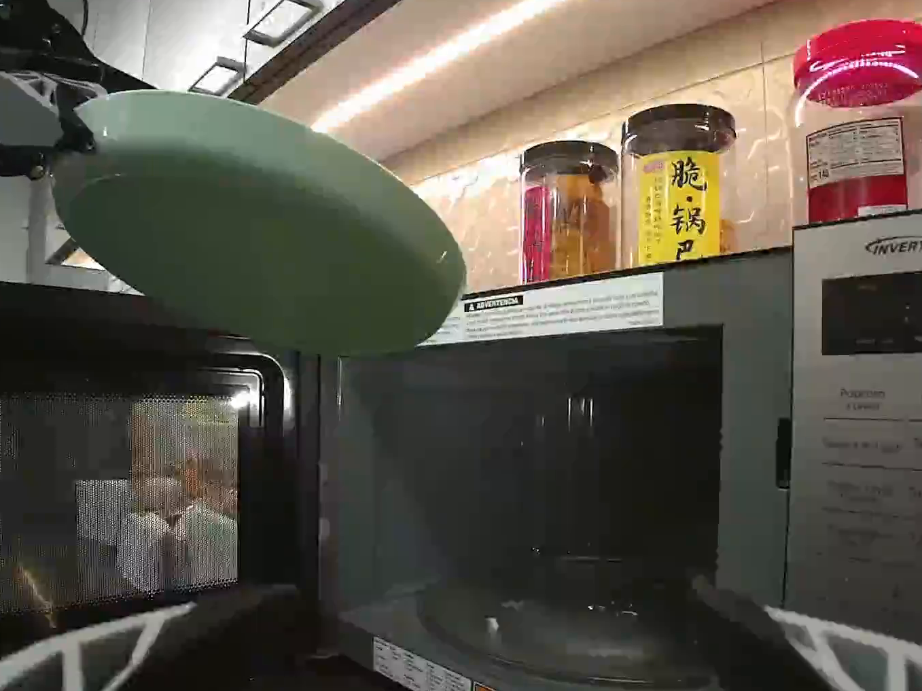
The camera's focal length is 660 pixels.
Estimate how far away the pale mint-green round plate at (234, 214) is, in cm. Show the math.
Actual size: about 14.9 cm
Opposite edges: (73, 154), (453, 303)
Apparent size = sqrt((453 - 73)^2 + (303 - 154)^2) = 408 px
Distance = focal length * actual size / apparent size = 660 * 14.9 / 408 = 24.1 cm
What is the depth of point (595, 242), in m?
0.61
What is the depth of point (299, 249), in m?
0.24
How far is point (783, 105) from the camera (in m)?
0.64
